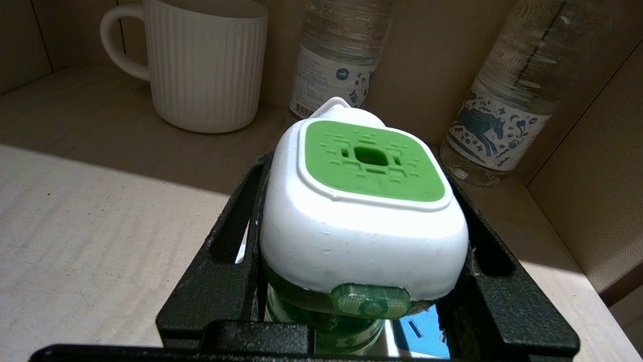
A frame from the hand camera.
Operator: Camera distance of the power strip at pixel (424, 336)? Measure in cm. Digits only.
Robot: 15.4
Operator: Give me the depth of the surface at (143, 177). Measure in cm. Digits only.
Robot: 22.2
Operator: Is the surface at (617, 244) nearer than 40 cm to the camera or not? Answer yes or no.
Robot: yes
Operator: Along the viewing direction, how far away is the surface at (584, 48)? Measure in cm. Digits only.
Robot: 22.9
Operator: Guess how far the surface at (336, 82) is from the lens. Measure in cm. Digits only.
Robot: 25.9
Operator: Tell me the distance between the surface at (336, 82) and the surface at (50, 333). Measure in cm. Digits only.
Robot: 22.9
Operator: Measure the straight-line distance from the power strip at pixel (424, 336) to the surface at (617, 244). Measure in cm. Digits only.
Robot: 17.9
